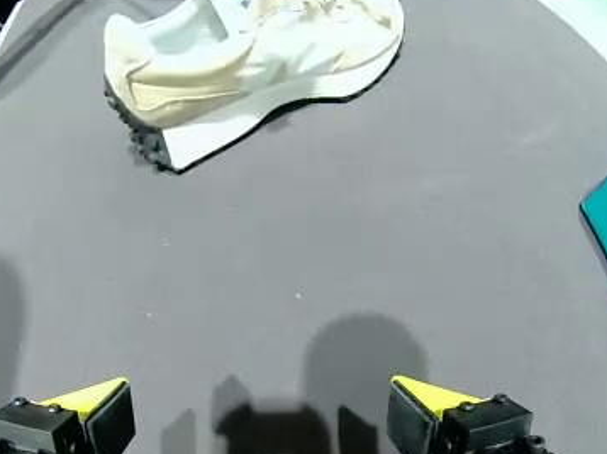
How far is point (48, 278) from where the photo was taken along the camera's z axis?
22.7 centimetres

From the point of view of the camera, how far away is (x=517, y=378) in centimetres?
19.1

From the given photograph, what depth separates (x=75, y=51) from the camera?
0.379 metres

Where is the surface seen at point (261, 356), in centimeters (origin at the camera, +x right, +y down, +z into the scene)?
(-2.4, 7.7, 20.3)

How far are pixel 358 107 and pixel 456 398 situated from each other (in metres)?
0.258

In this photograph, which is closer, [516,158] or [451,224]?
[451,224]

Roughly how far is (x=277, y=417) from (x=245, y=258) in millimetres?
104

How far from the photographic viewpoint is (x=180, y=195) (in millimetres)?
258

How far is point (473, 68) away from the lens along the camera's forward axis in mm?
330

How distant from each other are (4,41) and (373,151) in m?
0.742

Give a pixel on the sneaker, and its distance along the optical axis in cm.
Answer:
[258,36], 22.3 cm

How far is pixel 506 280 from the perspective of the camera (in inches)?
8.78

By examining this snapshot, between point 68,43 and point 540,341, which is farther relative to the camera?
point 68,43

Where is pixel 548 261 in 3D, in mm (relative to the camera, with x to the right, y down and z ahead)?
(189, 22, 229)

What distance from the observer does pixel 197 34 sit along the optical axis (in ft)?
0.785

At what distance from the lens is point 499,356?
199 mm

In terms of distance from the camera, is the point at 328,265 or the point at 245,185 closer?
the point at 328,265

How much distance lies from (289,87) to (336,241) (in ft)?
0.421
